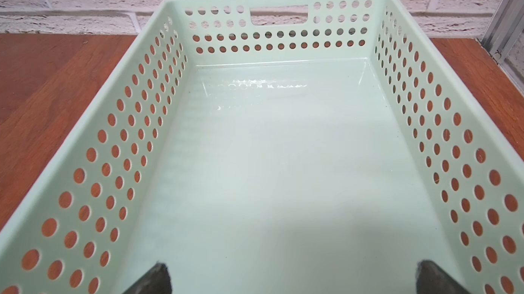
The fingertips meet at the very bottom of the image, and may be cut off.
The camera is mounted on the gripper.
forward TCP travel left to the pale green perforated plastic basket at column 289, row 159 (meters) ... 0.143
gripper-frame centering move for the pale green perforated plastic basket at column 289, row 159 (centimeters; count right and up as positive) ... -1.2, -3.7
